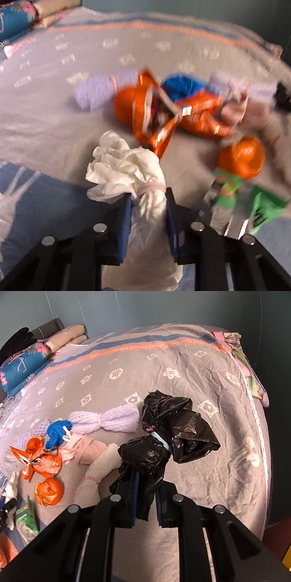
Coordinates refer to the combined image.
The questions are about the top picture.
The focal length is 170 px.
Tell me the distance from the viewpoint to the spot at (213,197). [centimetres] Format: JSON
Answer: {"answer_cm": 14.1}
Let me know the depth of the orange snack wrapper @ (161,114). [centimetres] Format: JSON
Answer: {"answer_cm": 19.1}
Is the spot at (128,268) further back in the scene than the spot at (231,23)? Format: JSON
Answer: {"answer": false}
How far from the camera would you say the spot at (190,287) is? [centimetres] Format: JSON
Answer: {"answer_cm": 10.5}
